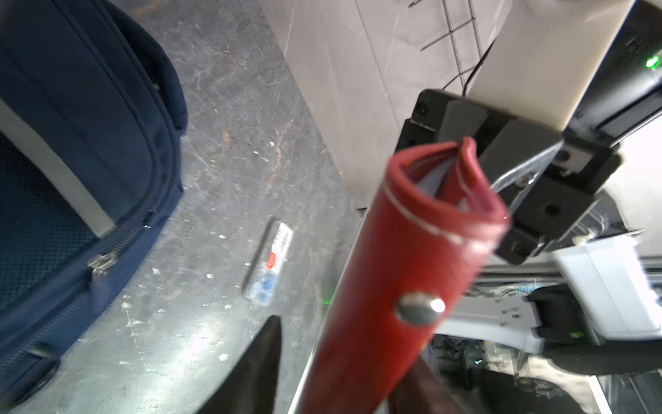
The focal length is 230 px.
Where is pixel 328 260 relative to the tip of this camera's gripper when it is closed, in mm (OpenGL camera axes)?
(-4, -75, -428)

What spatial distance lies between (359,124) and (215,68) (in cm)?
36.4

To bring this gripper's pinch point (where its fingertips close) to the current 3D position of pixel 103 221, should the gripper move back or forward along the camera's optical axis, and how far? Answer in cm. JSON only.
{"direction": "forward", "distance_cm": 4.4}

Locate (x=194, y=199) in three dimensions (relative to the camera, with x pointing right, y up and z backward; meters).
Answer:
(-0.178, 0.002, -0.306)

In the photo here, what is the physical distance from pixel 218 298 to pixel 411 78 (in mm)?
554

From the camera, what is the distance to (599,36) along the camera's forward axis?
89 millimetres

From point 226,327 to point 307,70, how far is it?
0.56 meters

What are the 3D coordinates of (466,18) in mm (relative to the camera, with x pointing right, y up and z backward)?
(264, 330, -446)

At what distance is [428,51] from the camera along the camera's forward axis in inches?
19.39

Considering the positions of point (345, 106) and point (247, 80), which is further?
point (345, 106)

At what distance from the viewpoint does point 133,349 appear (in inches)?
8.96

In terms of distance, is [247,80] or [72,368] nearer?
[72,368]

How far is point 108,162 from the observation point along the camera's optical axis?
144 mm

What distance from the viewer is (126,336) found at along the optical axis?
0.23 metres

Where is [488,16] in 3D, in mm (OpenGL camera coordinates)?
(298, 323, -433)

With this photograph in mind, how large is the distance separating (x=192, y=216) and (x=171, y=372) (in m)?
0.16

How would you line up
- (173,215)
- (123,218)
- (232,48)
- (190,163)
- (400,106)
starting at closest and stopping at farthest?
(123,218) → (173,215) → (190,163) → (232,48) → (400,106)

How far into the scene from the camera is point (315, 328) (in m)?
0.44

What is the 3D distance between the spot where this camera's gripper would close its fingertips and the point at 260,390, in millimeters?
39

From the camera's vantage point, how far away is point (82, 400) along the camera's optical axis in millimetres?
195

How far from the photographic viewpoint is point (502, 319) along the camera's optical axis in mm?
342

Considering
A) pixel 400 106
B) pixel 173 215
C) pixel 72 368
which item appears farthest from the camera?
pixel 400 106

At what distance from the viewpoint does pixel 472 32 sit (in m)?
0.45

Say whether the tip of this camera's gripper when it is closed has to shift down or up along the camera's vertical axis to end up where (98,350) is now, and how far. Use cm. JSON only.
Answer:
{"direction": "down", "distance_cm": 7.6}

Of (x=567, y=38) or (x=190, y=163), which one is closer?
(x=567, y=38)

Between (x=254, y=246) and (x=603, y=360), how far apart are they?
1.572 ft

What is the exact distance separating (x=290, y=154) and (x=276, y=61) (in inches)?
8.11
